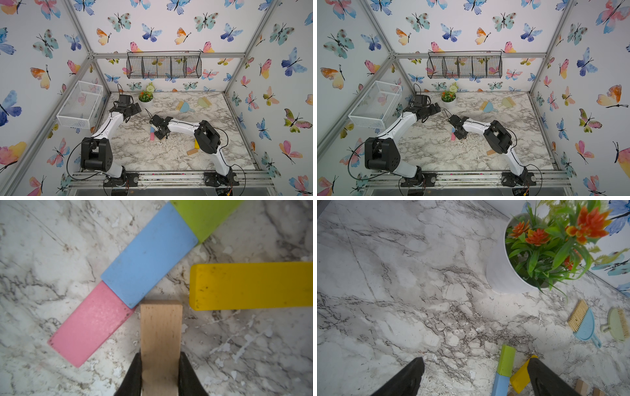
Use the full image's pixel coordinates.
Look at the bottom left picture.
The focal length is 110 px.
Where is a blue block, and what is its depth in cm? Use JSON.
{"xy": [149, 268], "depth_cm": 7.0}
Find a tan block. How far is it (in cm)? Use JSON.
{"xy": [161, 325], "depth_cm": 7.6}
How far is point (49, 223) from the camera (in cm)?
7.6
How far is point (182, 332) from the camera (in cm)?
9.5
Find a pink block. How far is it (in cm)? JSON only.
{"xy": [91, 324], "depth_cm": 7.6}
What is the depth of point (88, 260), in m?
0.082
